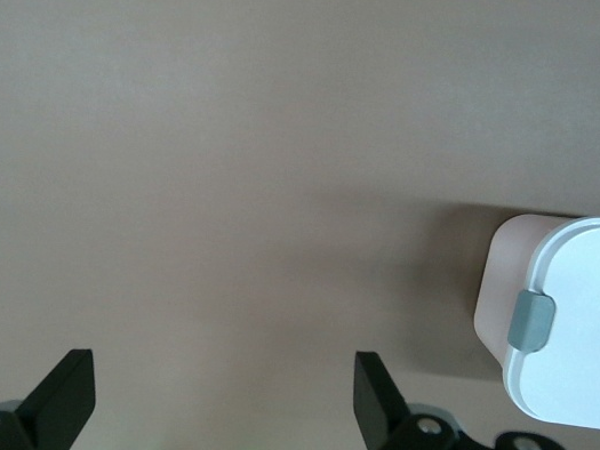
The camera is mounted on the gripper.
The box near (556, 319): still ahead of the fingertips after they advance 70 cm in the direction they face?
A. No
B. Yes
A. No
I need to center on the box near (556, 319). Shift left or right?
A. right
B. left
A. right
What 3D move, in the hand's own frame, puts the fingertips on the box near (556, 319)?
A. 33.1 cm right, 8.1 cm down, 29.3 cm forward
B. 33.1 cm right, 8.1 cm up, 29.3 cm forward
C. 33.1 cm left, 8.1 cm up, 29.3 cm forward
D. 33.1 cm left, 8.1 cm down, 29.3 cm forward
A. 33.1 cm right, 8.1 cm down, 29.3 cm forward
